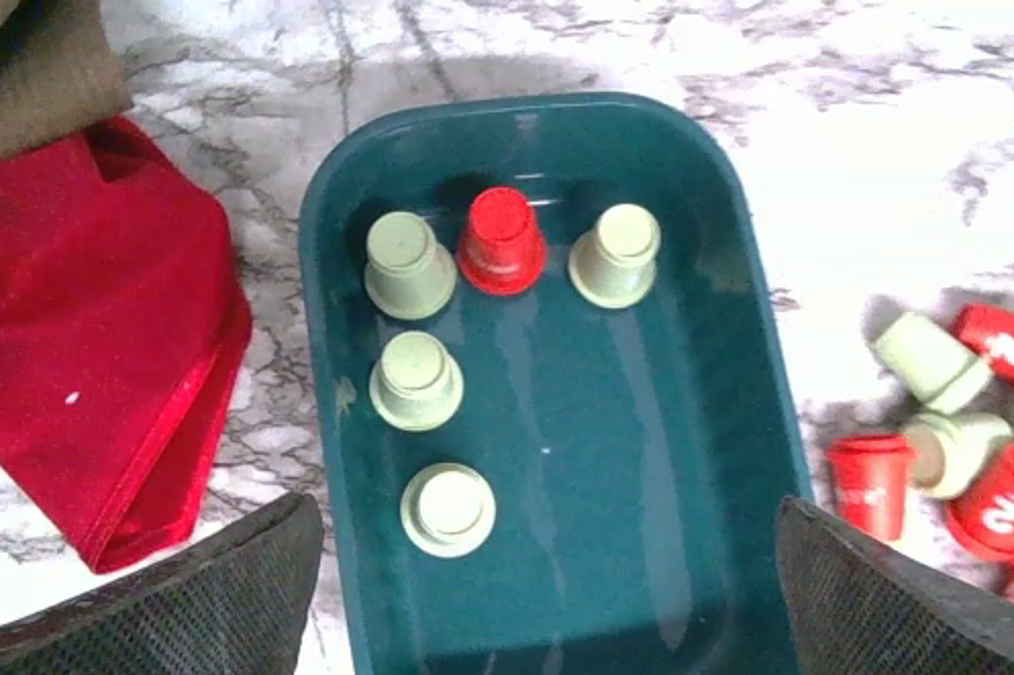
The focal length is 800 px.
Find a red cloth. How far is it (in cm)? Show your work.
Pixel: (98, 368)
Edge pixels: (28, 154), (172, 542)
Span in pixels = sqrt((172 - 28)^2 + (542 - 154)^2) = 414 px
Physical span ≈ 15.2 cm
Distance from the camera = focal length * physical span / span in pixels = 800 * 15.2 / 414 = 29.4 cm
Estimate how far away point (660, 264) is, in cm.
35.0
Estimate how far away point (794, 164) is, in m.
0.377
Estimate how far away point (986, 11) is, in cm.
40.7
